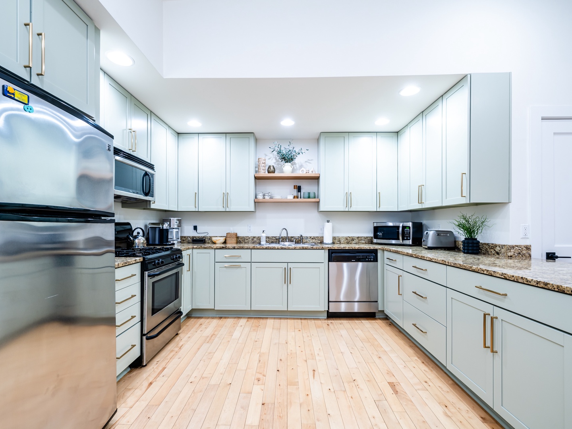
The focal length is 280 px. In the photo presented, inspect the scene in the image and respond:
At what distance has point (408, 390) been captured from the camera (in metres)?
1.99

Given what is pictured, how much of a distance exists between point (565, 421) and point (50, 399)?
6.98ft

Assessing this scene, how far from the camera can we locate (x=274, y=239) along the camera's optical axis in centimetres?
408

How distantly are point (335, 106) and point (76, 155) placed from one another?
241 cm

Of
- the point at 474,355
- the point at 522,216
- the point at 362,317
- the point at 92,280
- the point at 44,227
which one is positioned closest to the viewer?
the point at 44,227

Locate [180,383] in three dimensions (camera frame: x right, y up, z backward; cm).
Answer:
(-78, -124, -200)

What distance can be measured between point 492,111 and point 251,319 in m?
3.17

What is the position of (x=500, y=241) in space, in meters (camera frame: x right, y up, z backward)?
(1.76, -0.22, -2.38)

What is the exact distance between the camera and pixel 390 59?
2.31 meters

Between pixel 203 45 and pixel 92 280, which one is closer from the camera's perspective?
pixel 92 280

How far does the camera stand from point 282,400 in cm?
185

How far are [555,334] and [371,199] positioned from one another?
265 cm

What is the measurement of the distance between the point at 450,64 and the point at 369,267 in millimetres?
2215

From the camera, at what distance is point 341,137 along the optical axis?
382 centimetres

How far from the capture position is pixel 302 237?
400 cm

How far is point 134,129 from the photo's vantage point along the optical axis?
264 centimetres

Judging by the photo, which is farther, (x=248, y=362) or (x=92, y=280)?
(x=248, y=362)

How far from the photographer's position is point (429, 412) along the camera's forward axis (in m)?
1.76

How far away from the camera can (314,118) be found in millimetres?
3282

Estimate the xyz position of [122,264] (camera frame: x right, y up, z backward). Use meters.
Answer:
(-1.14, -0.35, -1.88)

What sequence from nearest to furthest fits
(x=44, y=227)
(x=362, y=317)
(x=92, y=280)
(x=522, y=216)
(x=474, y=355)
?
(x=44, y=227)
(x=92, y=280)
(x=474, y=355)
(x=522, y=216)
(x=362, y=317)

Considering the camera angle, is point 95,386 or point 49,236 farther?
point 95,386

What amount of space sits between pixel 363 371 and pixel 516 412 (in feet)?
3.16
